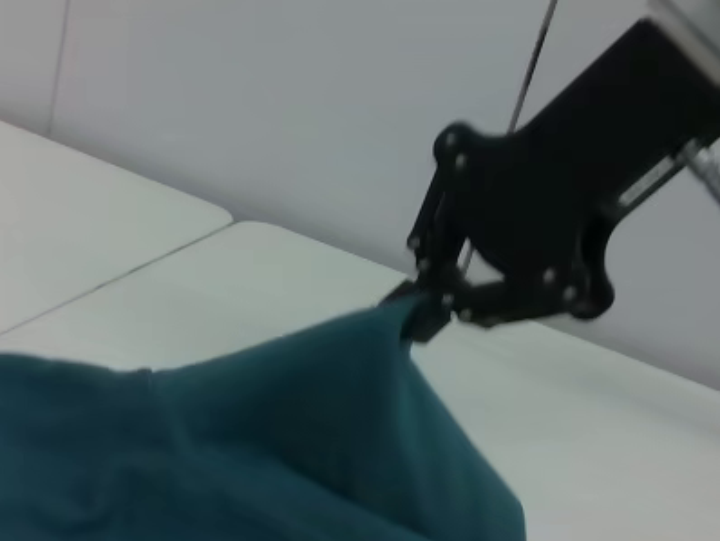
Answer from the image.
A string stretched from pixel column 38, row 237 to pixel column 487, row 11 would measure 35 cm.
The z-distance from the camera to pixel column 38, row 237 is 73 cm.
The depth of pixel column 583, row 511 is 59 cm.
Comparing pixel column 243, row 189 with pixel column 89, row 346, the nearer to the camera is pixel column 89, row 346.
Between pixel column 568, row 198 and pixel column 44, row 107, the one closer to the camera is pixel column 568, row 198.
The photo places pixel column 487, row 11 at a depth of 79 cm.
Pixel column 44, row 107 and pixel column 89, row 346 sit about 39 cm from each other.
